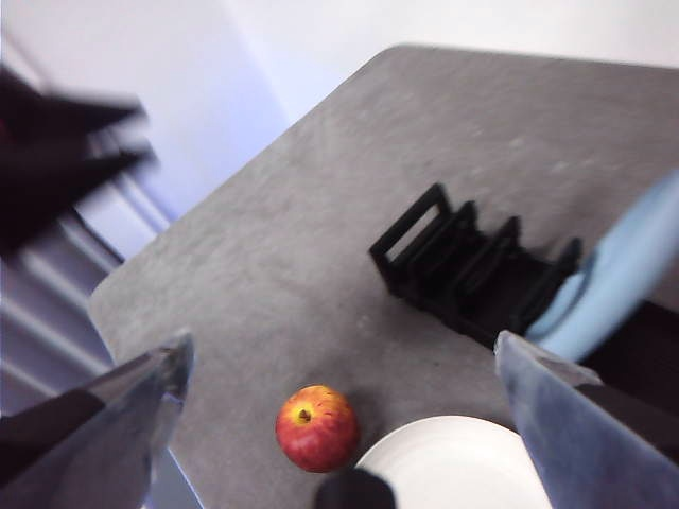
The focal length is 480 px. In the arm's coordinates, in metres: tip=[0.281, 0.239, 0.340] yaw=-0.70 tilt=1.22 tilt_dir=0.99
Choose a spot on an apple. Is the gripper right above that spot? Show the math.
Apple: pixel (314, 426)
Where the gripper would land: below the picture
Error right in the picture ~ -0.110 m
Error up in the picture ~ 0.124 m
Picture right, in the arm's axes = (cos(yaw), sin(yaw)) = (cos(-0.70), sin(-0.70)) = (0.765, -0.644)
Picture up, in the arm's axes = (-sin(yaw), cos(yaw)) = (0.644, 0.765)
Move = error right * picture right + error up * picture up = -0.110 * (0.765, -0.644) + 0.124 * (0.644, 0.765) = (-0.004, 0.166) m
Goal = tip + move = (0.281, 0.239) + (-0.004, 0.166) = (0.277, 0.405) m
Length of the move = sqrt((-0.004)**2 + 0.166**2) = 0.166 m
Lined up (within 0.02 m)? 0.166 >= 0.02, so no
